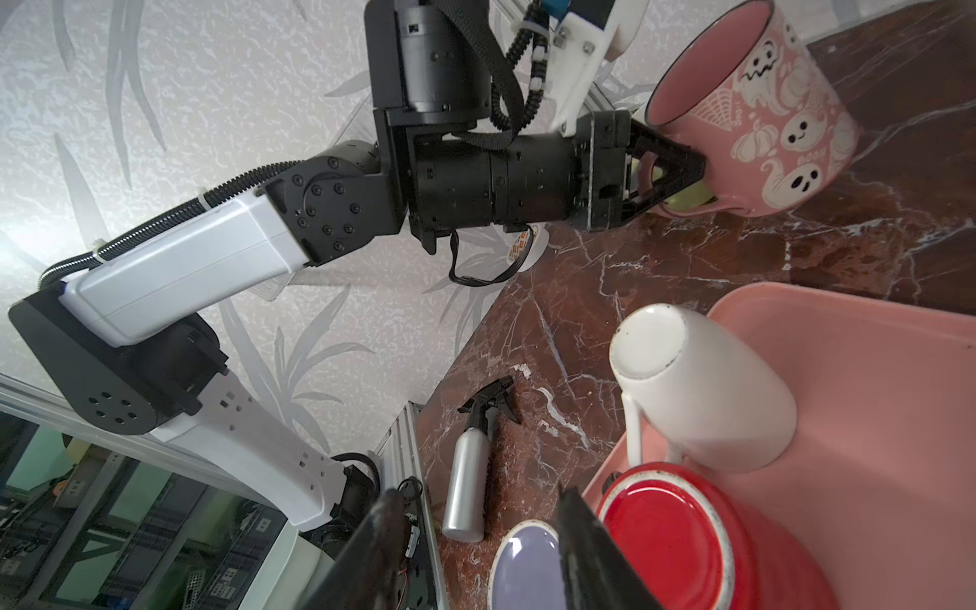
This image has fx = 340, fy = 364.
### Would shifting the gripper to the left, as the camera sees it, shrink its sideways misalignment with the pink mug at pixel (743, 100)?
no

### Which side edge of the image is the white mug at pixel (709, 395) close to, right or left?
right

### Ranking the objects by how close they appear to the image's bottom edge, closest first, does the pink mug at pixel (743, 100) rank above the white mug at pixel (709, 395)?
no

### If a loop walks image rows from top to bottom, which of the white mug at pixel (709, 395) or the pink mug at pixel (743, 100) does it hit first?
the pink mug

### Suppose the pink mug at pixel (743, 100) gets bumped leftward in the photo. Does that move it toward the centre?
yes

